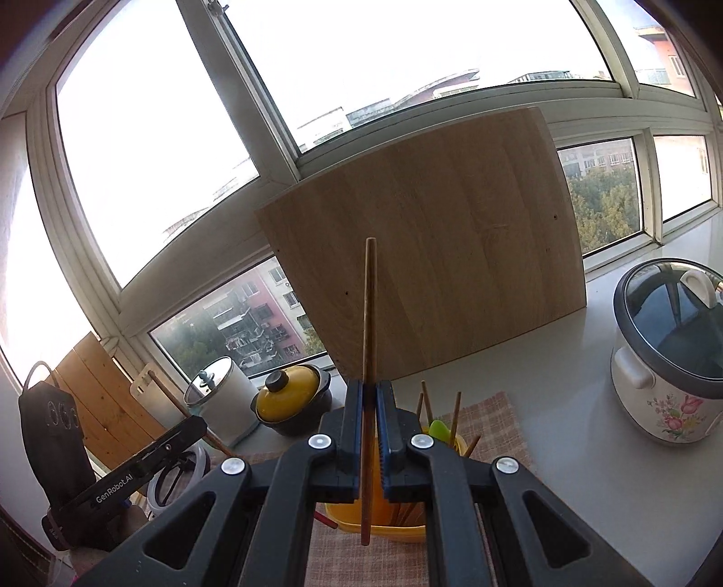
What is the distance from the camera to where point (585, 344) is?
0.389m

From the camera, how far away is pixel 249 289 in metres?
0.633

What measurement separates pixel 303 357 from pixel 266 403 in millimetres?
231

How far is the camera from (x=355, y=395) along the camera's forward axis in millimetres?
107

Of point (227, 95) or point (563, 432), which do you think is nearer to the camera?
point (563, 432)

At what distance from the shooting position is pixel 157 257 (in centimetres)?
52.1

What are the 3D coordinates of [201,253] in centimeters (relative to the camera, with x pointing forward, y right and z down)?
(51.0, -34.7, -13.0)

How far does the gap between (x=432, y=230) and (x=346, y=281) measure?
17.2 centimetres

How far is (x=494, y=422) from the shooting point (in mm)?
371

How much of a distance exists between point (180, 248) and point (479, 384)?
2.210ft

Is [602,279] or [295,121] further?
[602,279]

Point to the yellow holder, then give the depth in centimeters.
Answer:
(384, 528), 19.0 centimeters

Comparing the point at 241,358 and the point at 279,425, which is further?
the point at 241,358

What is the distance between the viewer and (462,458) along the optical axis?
0.076m

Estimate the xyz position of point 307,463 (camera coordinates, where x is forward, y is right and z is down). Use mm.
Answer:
(69, -16, 42)

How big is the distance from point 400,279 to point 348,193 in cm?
17.1

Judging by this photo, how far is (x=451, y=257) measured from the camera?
17.66 inches

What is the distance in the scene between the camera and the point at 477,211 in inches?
16.16
